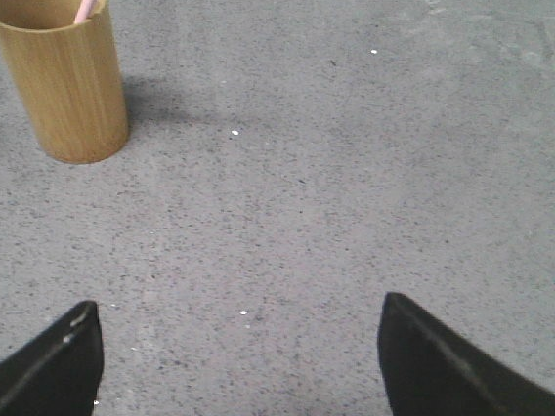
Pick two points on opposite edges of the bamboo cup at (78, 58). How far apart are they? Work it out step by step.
True size ~ 7.7 cm
Edges: (16, 85), (114, 43)
Size in the image = sqrt((114 - 16)**2 + (85 - 43)**2) = 107 px
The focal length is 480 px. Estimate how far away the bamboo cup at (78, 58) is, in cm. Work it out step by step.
Depth = focal length * true size / size in the image = 480 * 7.7 / 107 = 34.5 cm
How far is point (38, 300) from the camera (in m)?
0.34
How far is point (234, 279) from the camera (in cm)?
35.7
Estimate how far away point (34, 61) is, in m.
0.33
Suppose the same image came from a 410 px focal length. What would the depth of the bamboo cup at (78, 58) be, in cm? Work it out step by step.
Depth = focal length * true size / size in the image = 410 * 7.7 / 107 = 29.5 cm
